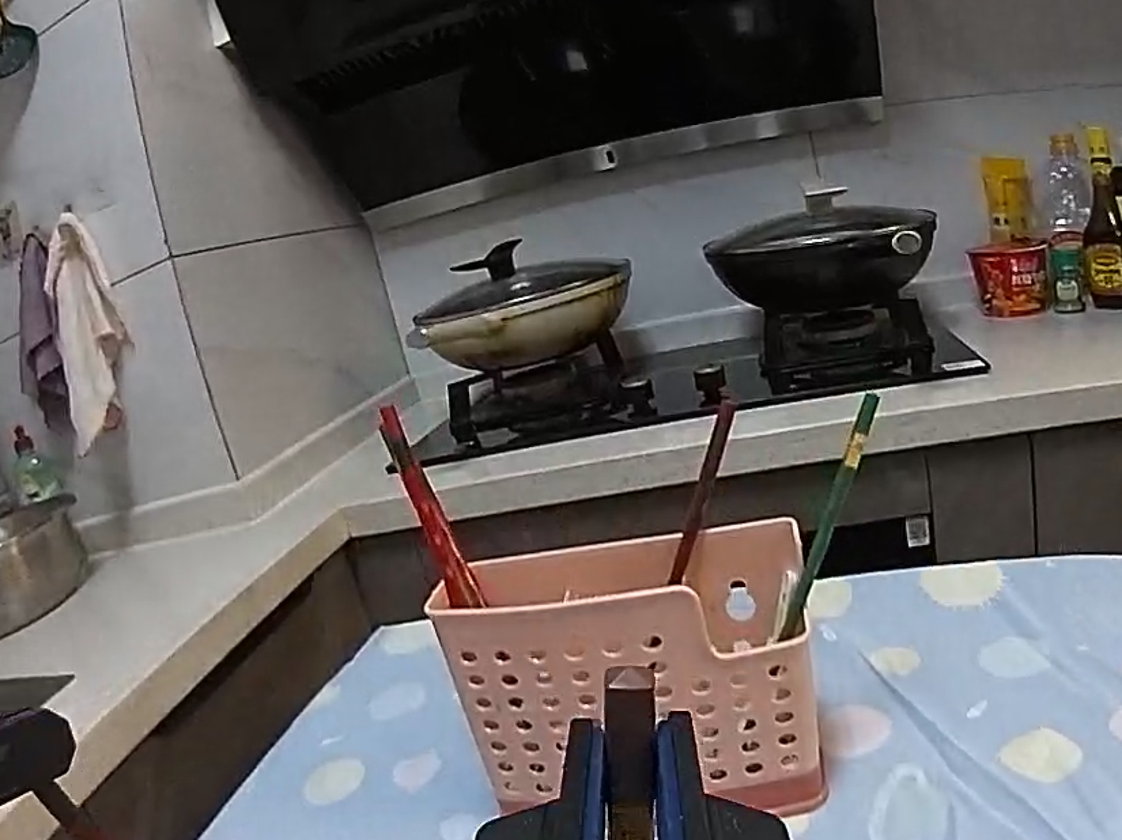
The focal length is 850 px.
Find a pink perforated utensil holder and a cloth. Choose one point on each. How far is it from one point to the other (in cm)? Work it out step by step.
Pink perforated utensil holder: at (570, 615), depth ≈ 39.2 cm
Cloth: at (86, 314), depth ≈ 89.1 cm
Difference across the image ≈ 74.5 cm
Depth difference = 89.1 − 39.2 = 49.9 cm
Straight-line distance = √(difference across the image² + depth difference²) = √(74.5² + 49.9²) = 89.7 cm
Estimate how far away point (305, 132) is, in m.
1.203
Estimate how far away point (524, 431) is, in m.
1.097
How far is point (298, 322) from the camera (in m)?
1.168
